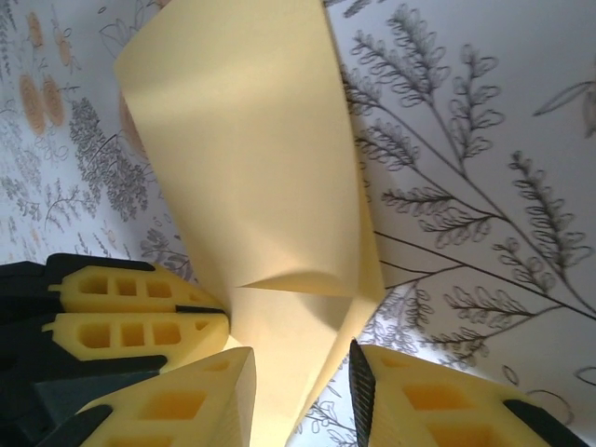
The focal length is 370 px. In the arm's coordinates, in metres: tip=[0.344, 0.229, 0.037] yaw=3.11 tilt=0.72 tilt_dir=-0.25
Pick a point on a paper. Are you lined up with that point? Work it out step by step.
Paper: pixel (240, 116)
Going straight down, the gripper lands at: (356, 321)
Gap right in the picture ≈ -0.045 m
Gap up in the picture ≈ 0.061 m
Picture right, in the arm's axes = (cos(yaw), sin(yaw)) = (cos(3.11), sin(3.11)) = (-1.000, 0.032)
Picture up, in the arm's axes = (-sin(yaw), cos(yaw)) = (-0.032, -1.000)
Move = gap right × picture right + gap up × picture up = -0.045 × (-1.000, 0.032) + 0.061 × (-0.032, -1.000) = (0.043, -0.062) m
Target = tip + move = (0.344, 0.229) + (0.043, -0.062) = (0.387, 0.167) m
Length of the move = √(0.043² + (-0.062)²) = 0.075 m
Lined up (within 0.02 m)? 0.075 ≥ 0.02, so no
